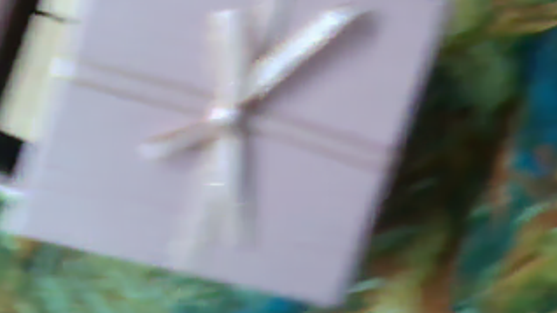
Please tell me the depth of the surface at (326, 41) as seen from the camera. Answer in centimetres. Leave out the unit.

34.3

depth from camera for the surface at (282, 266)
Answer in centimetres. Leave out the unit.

36.3

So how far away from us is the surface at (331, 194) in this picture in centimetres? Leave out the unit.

35.8

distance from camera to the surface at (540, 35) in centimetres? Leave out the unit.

39.0

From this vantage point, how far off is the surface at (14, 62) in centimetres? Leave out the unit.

39.3

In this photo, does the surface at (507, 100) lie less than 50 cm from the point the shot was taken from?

Yes.

